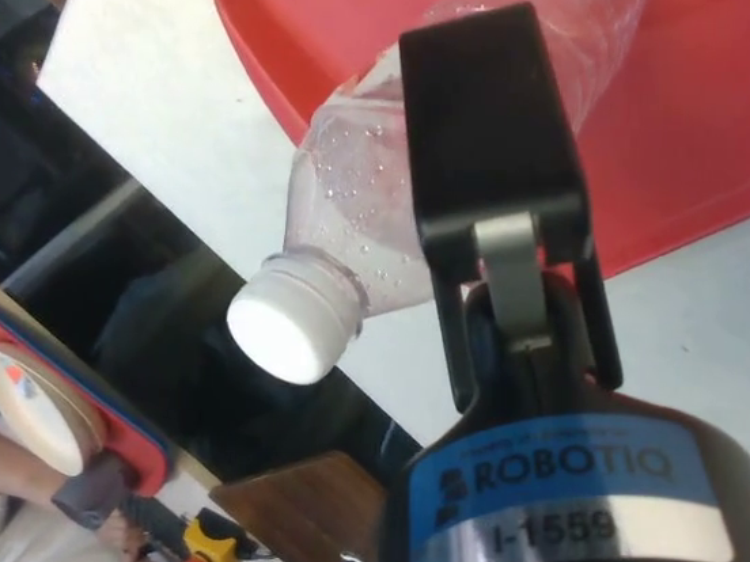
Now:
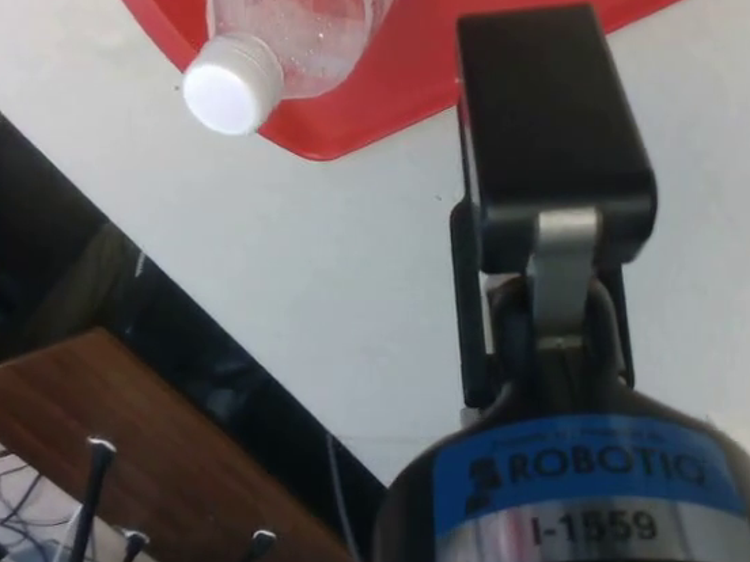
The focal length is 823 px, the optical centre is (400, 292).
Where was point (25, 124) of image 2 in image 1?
[242, 266]
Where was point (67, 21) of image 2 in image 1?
[264, 168]
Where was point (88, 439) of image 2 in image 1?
[341, 555]
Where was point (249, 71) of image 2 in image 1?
[300, 303]
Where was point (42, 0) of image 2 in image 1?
[240, 150]
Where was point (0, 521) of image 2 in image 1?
out of view
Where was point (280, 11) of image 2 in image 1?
[357, 211]
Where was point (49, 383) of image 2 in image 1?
[301, 499]
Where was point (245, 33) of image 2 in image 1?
[307, 246]
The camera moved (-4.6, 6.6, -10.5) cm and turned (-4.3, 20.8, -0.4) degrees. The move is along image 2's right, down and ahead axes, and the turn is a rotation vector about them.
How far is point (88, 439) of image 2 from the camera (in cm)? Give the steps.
In image 1: (341, 555)
Lens distortion: small
Without the rotation = (341, 555) rotated by (4.3, -20.8, 0.4) degrees = (21, 508)
Parallax in y = 508 − 439 = 69 px
Pixels from centre = 508 − 292 = 216 px
Depth = (focal length × move down − pixels from centre × move ahead) / parallax = (823 × 6.6 − 216 × (-10.5)) / 69 = (5431.8 − (-2268)) / 69 = 7699.8 / 69 = 111.6 cm
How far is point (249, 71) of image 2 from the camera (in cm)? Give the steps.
In image 1: (300, 303)
Lens distortion: small
Without the rotation = (300, 303) rotated by (4.3, -20.8, 0.4) degrees = (-33, 236)
Parallax in x = -33 − 249 = -282 px
Pixels from centre = -33 − 400 = -433 px
Depth = (focal length × move right − pixels from centre × move ahead) / parallax = (823 × (-4.6) − (-433) × (-10.5)) / (-282) = (-3785.8 − 4546.5) / (-282) = -8332.3 / (-282) = 29.5 cm
